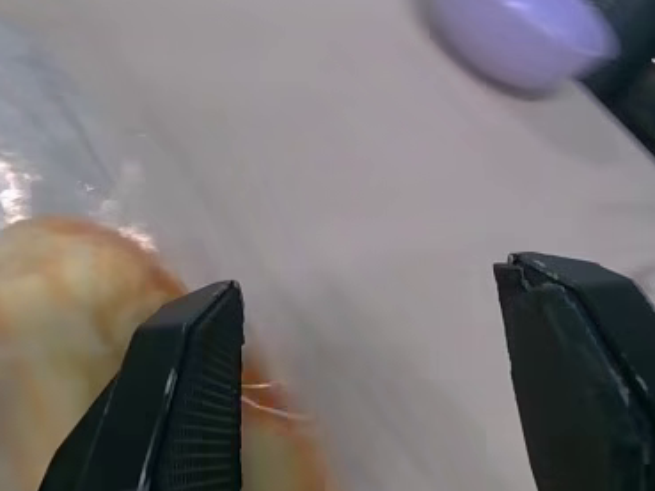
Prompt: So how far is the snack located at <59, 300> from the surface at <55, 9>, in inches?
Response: 6.0 in.

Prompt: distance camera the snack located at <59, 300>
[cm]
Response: 14.7 cm.

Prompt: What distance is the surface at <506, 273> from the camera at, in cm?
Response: 9.9 cm.

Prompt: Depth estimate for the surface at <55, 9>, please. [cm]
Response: 25.4 cm.

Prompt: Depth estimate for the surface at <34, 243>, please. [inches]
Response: 6.2 in.

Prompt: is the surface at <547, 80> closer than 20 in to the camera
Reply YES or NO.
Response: YES.

